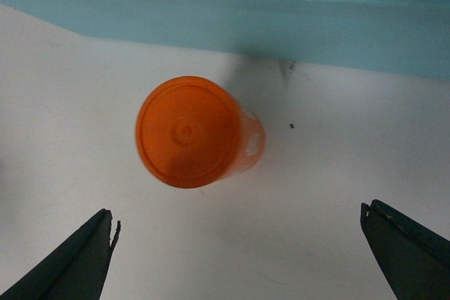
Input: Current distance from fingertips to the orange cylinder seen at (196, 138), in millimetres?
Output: Around 39 mm.
